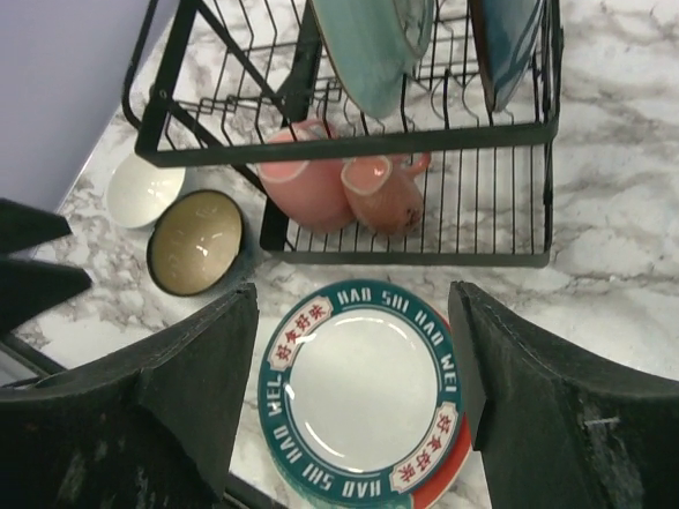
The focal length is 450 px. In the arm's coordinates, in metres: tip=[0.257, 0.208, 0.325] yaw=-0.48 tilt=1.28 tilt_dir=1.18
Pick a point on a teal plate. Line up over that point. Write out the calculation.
Teal plate: at (371, 0)
Spot straight below the gripper: (468, 379)
Offset right in the image ≈ 0.004 m
Offset up in the image ≈ 0.142 m
Image right, in the arm's axes = (cos(yaw), sin(yaw)) = (cos(-0.48), sin(-0.48)) = (0.887, -0.462)
Image up, in the arm's axes = (-sin(yaw), cos(yaw)) = (0.462, 0.887)
Move = offset right × image right + offset up × image up = 0.004 × (0.887, -0.462) + 0.142 × (0.462, 0.887) = (0.069, 0.124) m
Target = tip + move = (0.257, 0.208) + (0.069, 0.124) = (0.326, 0.332) m
Distance to move = √(0.069² + 0.124²) = 0.142 m
Lined up already (within 0.02 m)? 0.142 ≥ 0.02, so no
